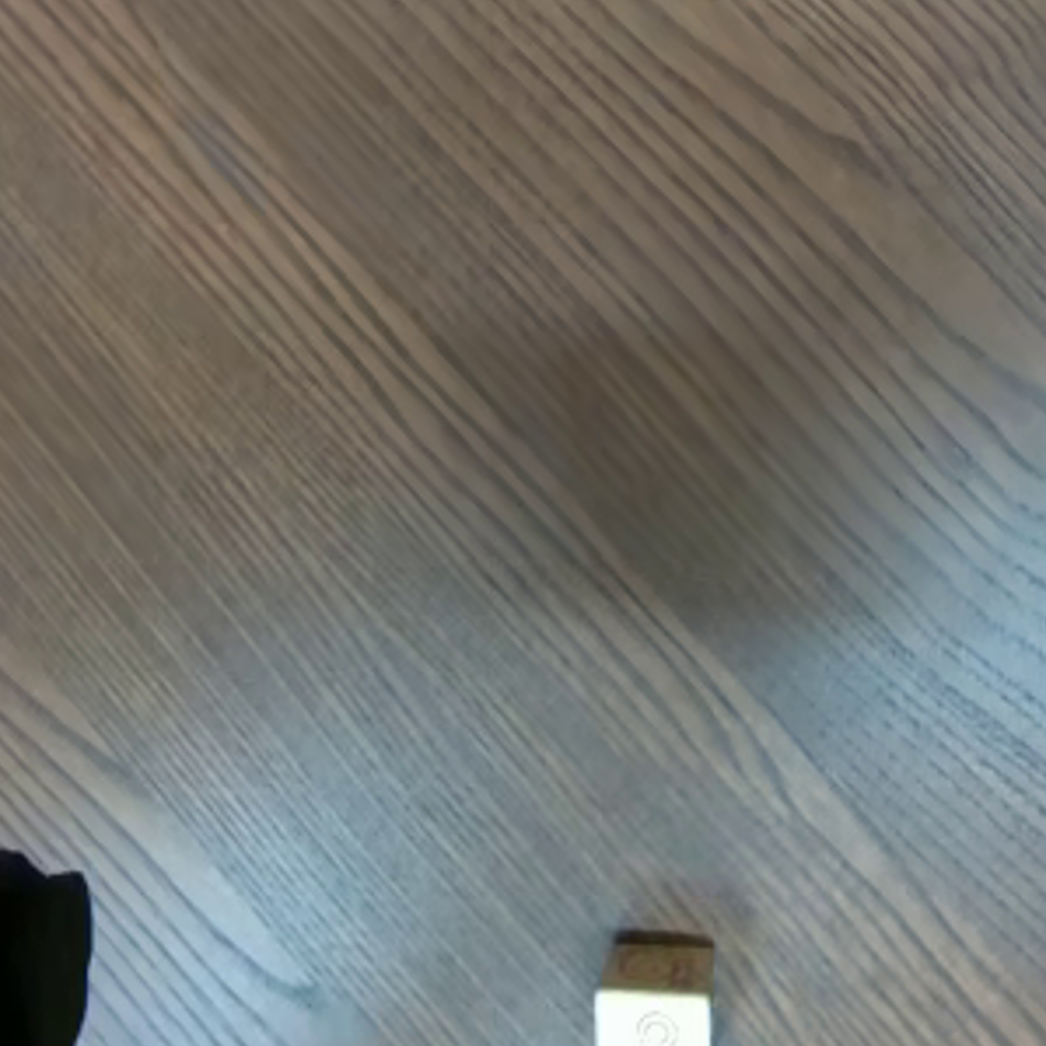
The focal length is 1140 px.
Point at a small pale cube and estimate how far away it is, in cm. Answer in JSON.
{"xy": [652, 1002], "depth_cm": 30.3}
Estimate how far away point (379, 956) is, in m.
0.346
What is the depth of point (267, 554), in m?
0.340
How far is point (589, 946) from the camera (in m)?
0.336
